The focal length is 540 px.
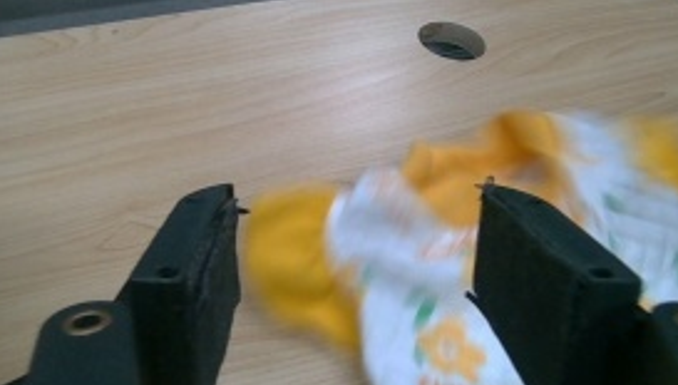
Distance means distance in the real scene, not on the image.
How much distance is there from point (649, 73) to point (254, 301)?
1.100 ft

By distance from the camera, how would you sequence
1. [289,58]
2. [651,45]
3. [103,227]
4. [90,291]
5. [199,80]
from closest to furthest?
[90,291], [103,227], [199,80], [289,58], [651,45]

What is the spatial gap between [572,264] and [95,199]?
0.781 feet

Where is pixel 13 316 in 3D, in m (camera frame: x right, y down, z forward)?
(-0.135, 0.051, 0.212)

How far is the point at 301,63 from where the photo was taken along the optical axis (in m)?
0.355

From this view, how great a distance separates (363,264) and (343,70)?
0.542 feet

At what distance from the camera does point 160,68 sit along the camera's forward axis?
33.3 cm

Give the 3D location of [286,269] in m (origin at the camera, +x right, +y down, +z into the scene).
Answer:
(-0.023, 0.033, 0.229)

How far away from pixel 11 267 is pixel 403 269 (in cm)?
17.2

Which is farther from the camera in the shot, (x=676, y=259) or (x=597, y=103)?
(x=597, y=103)

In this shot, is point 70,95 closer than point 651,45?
Yes

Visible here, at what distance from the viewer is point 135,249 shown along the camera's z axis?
24.2 cm

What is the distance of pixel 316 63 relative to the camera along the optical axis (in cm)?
35.7

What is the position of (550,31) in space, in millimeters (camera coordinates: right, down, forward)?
(160, -124, 425)

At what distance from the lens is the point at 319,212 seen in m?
0.239

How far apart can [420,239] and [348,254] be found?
3.7cm

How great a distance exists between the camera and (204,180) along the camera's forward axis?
0.276m

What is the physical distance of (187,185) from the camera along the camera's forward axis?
0.894ft

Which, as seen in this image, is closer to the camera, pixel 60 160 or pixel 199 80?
pixel 60 160

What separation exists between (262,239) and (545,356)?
164mm

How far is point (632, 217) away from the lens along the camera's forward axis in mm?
269

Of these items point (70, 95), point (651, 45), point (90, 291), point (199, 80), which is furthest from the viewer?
point (651, 45)

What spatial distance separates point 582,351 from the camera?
0.244 ft
